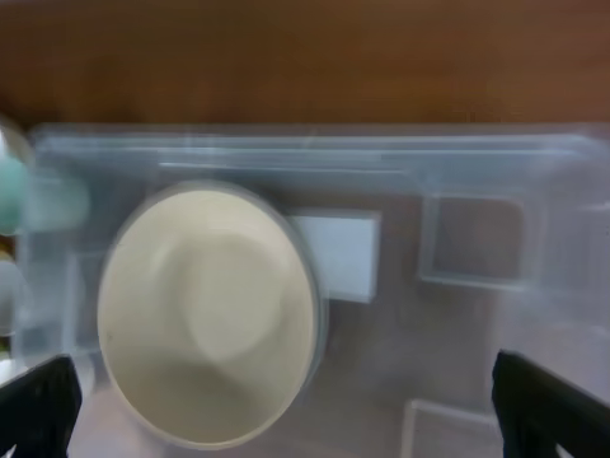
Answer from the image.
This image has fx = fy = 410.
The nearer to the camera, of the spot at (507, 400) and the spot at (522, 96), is the spot at (507, 400).
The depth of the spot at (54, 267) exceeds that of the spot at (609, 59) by eleven centimetres.
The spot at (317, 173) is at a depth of thirty-eight centimetres.
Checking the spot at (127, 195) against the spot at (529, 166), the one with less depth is the spot at (529, 166).
